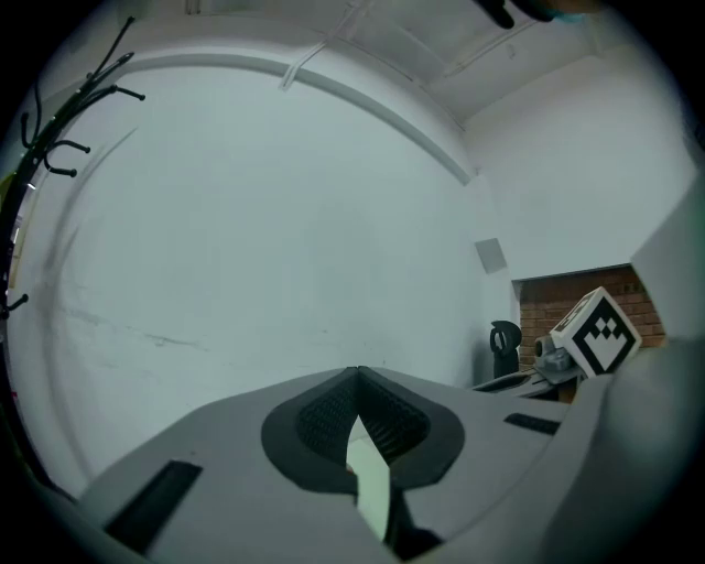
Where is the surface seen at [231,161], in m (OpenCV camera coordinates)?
(-0.335, -0.333, 0.333)

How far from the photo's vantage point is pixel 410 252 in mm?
595

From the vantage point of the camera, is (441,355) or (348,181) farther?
(441,355)

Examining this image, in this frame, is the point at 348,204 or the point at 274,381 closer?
the point at 274,381

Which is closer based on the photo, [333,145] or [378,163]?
[333,145]

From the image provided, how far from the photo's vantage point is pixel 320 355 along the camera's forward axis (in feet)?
1.300

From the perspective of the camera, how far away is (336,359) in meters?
0.415

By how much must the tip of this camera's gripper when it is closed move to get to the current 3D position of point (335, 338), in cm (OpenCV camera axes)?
(-5.8, 9.2, 31.1)

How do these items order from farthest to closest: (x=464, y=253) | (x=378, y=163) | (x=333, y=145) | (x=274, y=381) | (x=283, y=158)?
(x=464, y=253) → (x=378, y=163) → (x=333, y=145) → (x=283, y=158) → (x=274, y=381)

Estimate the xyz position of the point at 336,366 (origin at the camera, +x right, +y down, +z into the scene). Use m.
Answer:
(-0.048, 0.220, 0.413)

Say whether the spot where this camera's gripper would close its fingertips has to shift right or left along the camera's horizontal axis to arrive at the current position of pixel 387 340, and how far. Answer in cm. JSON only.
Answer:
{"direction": "right", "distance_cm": 9.3}

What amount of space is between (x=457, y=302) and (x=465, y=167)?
100.5 centimetres

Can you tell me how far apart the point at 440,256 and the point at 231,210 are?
0.767 metres

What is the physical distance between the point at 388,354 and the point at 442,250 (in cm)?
51.9

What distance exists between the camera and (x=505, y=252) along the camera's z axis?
33.72 inches

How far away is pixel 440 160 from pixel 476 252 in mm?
638

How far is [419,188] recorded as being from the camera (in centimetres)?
69.1

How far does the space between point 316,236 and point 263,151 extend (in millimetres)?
314

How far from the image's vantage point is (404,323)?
1.777 feet

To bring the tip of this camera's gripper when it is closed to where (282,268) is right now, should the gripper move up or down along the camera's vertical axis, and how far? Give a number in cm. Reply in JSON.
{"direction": "up", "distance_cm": 8.9}

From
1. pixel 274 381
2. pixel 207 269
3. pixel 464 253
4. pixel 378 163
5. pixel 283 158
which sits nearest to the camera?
pixel 207 269

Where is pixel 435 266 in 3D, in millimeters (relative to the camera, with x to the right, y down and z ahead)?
(342, -73, 662)

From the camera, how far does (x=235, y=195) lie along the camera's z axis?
337 millimetres

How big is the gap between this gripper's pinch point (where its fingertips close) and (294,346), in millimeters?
316

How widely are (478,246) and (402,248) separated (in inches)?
26.88

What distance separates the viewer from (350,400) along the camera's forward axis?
3.71 inches

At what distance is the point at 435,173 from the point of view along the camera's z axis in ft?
2.646
